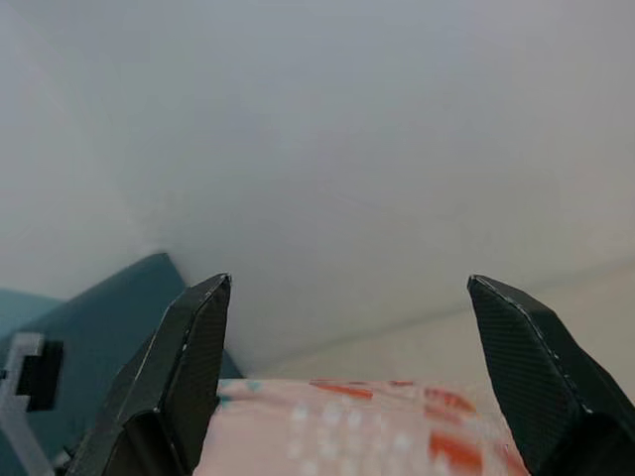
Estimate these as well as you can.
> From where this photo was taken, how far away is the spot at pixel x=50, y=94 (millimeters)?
That's 840 mm.
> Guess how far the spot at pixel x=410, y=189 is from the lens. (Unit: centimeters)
About 86.2 cm from the camera.
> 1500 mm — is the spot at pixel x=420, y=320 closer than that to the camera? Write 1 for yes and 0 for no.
1
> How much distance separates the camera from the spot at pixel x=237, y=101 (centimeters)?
I'd say 83.2 cm.
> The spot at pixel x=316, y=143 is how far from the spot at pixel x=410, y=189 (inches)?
Approximately 8.8 in.
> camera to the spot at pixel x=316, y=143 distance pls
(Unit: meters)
The depth is 0.844 m.
